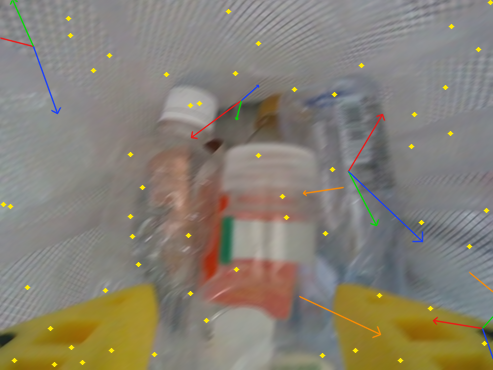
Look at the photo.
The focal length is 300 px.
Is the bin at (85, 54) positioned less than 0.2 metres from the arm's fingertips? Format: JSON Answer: {"estimate": true}
